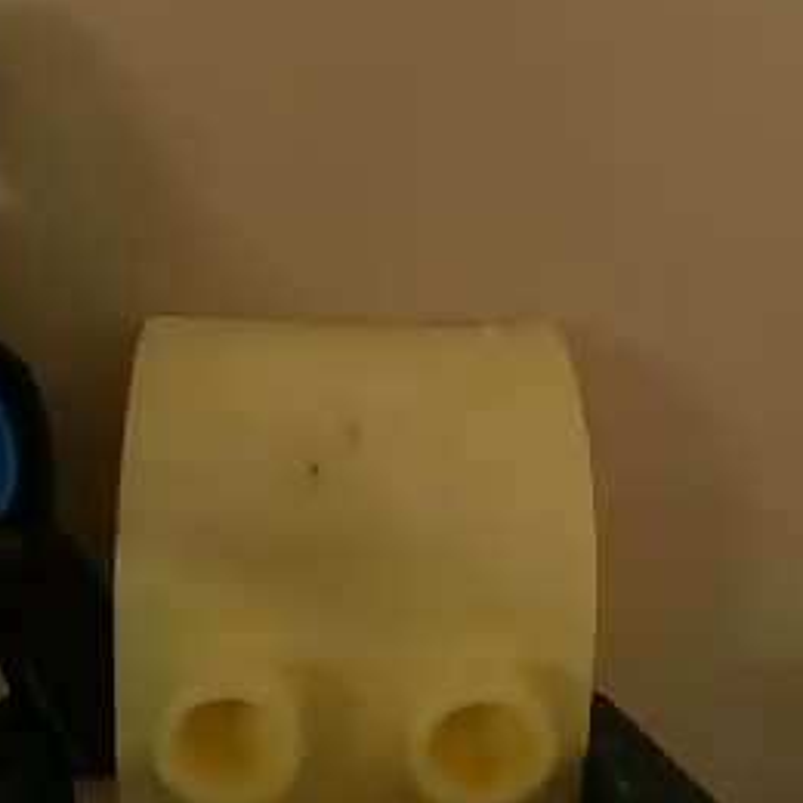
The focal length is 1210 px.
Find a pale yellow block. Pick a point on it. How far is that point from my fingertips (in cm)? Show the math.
Where the fingertips would meet: at (301, 761), depth: about 9.5 cm
Pale yellow block: at (362, 575), depth: about 7.9 cm
Forward = object depth - fingertip depth = 7.9 - 9.5 = -1.6 cm
Right of the fingertips: about 0.4 cm
Down from the fingertips: about -1.8 cm
Straight-line distance = sqrt(forward^2 + right^2 + down^2) = sqrt((-1.6)^2 + 0.4^2 + (-1.8)^2) = 2.4 cm
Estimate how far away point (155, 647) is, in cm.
7.8
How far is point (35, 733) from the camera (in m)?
0.08
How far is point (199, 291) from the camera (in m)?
0.10
